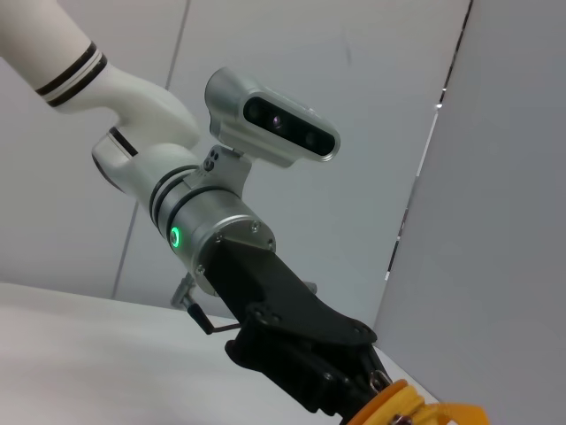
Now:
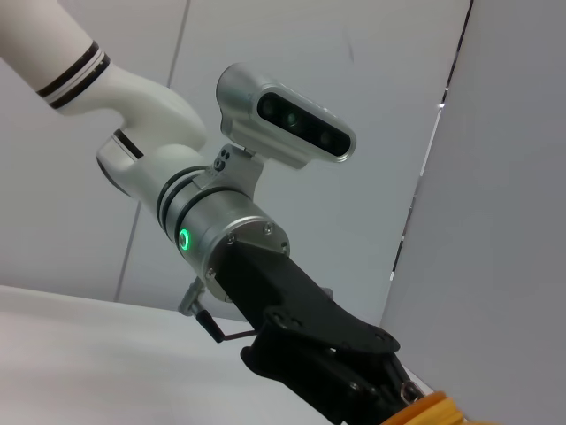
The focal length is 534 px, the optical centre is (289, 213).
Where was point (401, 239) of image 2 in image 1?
[397, 239]
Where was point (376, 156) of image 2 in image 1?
[373, 155]
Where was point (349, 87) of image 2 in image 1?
[347, 86]
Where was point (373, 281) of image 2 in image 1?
[369, 279]
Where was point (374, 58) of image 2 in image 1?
[372, 58]
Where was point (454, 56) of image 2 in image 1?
[452, 56]
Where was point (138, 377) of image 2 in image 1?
[132, 373]
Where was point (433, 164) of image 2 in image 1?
[430, 164]
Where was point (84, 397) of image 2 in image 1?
[78, 392]
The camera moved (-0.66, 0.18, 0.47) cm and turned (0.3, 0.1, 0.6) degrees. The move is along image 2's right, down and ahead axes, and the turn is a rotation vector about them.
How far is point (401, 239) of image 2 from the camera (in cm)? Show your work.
Same point in image 1: (397, 239)
Lens distortion: small
Corrected for the turn = (397, 239) rotated by (-0.3, -0.1, -0.6) degrees = (396, 241)
Parallax in x = 396 - 401 = -5 px, too small to triangulate
Depth ~ 93.0 cm
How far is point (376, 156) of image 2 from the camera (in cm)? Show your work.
Same point in image 1: (373, 155)
Lens distortion: small
Corrected for the turn = (373, 155) rotated by (-0.3, -0.1, -0.6) degrees = (371, 157)
Parallax in x = 371 - 376 = -5 px, too small to triangulate
Depth ~ 87.9 cm
